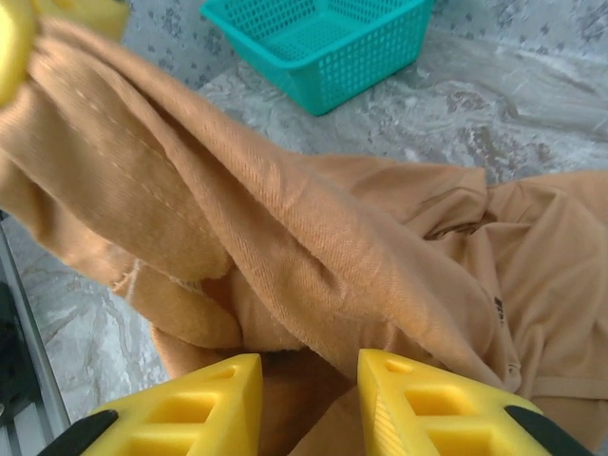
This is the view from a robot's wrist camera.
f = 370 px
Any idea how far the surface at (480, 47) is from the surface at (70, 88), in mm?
Somewhere around 618 mm.
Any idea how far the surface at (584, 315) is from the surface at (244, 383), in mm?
Somewhere around 301 mm.
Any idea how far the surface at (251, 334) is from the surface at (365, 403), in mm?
Somewhere around 35 mm.
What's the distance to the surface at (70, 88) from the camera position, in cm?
Maybe 6.1 cm.
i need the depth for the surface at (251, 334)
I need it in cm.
Its depth is about 10.1 cm.
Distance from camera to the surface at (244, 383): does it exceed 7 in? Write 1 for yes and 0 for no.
0
